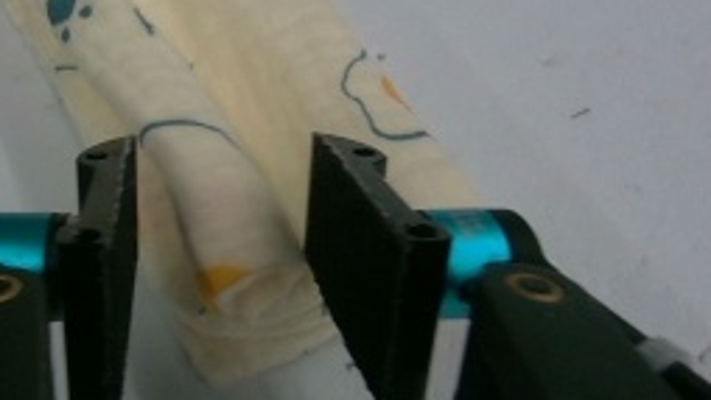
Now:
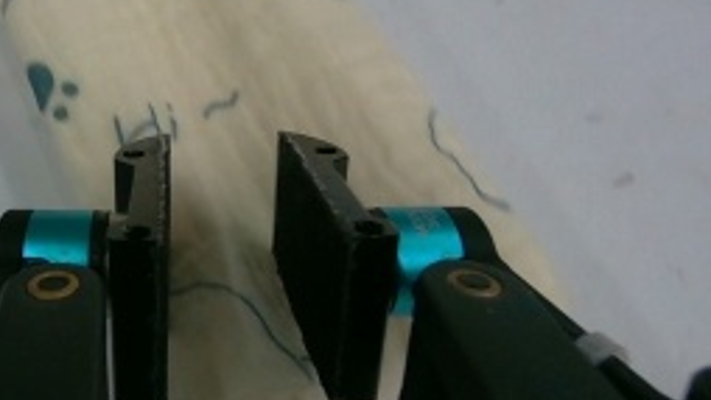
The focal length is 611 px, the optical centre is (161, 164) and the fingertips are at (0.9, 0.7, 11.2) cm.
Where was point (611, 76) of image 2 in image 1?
[565, 27]
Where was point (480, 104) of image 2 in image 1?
[444, 59]
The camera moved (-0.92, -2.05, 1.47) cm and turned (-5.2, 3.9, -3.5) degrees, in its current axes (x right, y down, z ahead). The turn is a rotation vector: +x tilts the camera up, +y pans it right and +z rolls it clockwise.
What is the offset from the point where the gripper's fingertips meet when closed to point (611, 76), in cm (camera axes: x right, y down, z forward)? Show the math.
Match in image 1: (565, 27)
Lens distortion: small
Without the rotation = (565, 27) rotated by (5.2, -3.9, 3.5) degrees = (525, -2)
Disparity in x = 525 - 611 = -86 px
Pixels from centre = 525 - 161 = 364 px
Depth = (focal length * move right - pixels from centre * move ahead) / disparity = (611 * (-0.92) - 364 * 1.47) / (-86) = (-562.12 - 535.08) / (-86) = -1097.2 / (-86) = 12.8 cm
Right of the camera = (x - centre x) * depth / focal length = (611 - 161) * 12.8 / 611 = 9.4 cm
Down from the camera = (y - centre y) * depth / focal length = (76 - 164) * 12.8 / 611 = -1.8 cm
Offset = (right, down, depth) - fingertips = (9.4, -1.8, 12.8) - (0.9, 0.7, 11.2) = (8.5, -2.5, 1.6) cm
Between the fingers? no
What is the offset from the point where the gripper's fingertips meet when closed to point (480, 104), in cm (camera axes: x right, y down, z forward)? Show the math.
Match in image 1: (444, 59)
Lens distortion: small
Without the rotation = (444, 59) rotated by (5.2, -3.9, 3.5) degrees = (407, 21)
Disparity in y = 21 - 104 = -83 px
Pixels from centre = 21 - 164 = -143 px
Depth = (focal length * move down - pixels from centre * move ahead) / disparity = (611 * (-2.05) - (-143) * 1.47) / (-83) = (-1252.55 - (-210.21)) / (-83) = -1042.34 / (-83) = 12.6 cm
Right of the camera = (x - centre x) * depth / focal length = (480 - 161) * 12.6 / 611 = 6.6 cm
Down from the camera = (y - centre y) * depth / focal length = (104 - 164) * 12.6 / 611 = -1.2 cm
Offset = (right, down, depth) - fingertips = (6.6, -1.2, 12.6) - (0.9, 0.7, 11.2) = (5.7, -1.9, 1.4) cm
Between the fingers? no
